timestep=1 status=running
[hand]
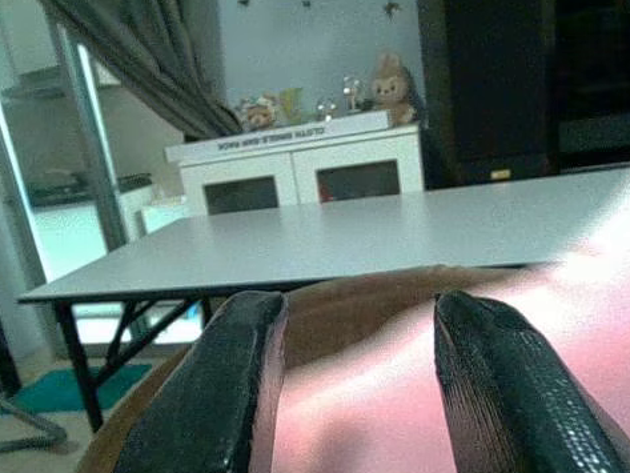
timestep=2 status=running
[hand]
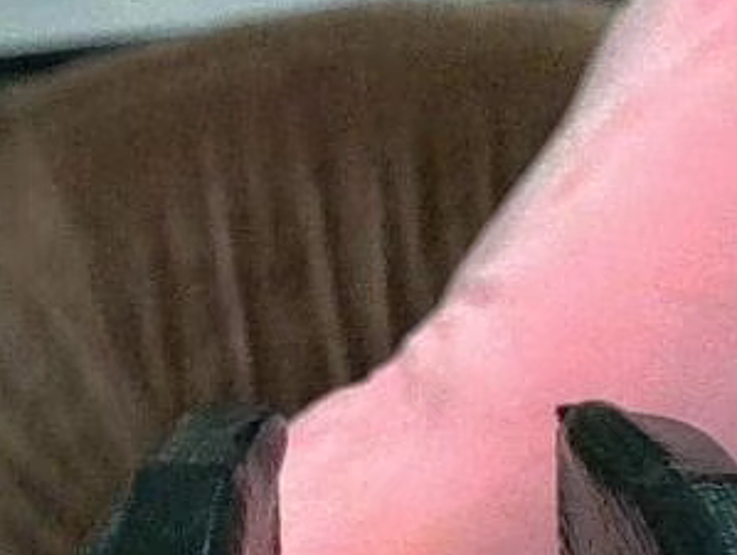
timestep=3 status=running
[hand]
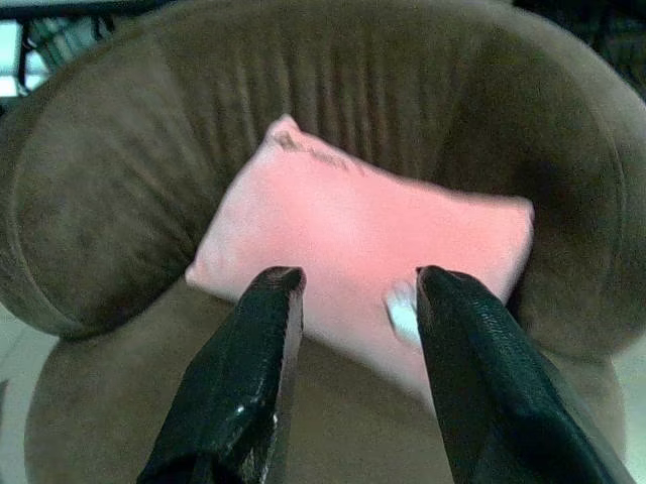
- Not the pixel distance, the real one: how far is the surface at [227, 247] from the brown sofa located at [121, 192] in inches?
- roughly 6.5 inches
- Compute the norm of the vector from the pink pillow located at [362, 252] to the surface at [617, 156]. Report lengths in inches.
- Close to 11.3 inches.
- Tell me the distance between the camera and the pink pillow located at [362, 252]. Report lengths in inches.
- 18.6 inches, roughly.
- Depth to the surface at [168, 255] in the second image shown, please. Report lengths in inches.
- About 25.7 inches from the camera.
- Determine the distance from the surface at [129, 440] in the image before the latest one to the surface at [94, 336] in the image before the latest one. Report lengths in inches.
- Best guess: 2.9 inches.
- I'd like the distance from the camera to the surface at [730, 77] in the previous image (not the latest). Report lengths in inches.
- The camera is 7.8 inches from the surface at [730, 77] in the previous image (not the latest).
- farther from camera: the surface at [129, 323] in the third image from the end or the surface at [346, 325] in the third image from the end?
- The surface at [129, 323] in the third image from the end is more distant.
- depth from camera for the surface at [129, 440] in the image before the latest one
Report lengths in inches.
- It's about 25.9 inches away.
